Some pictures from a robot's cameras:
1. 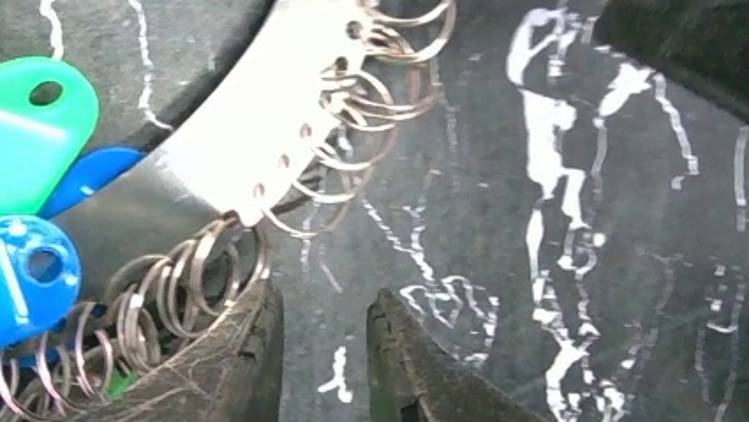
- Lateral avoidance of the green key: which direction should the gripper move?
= right
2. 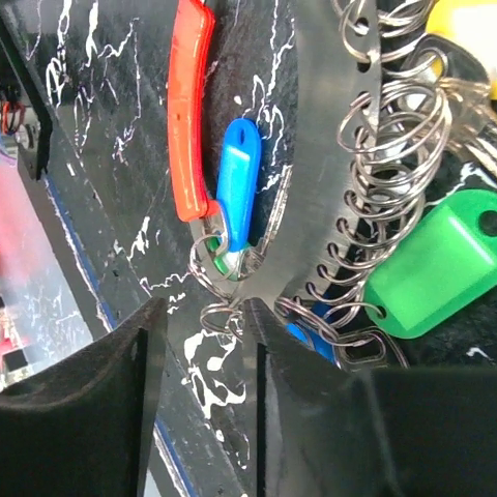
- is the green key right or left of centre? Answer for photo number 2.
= right
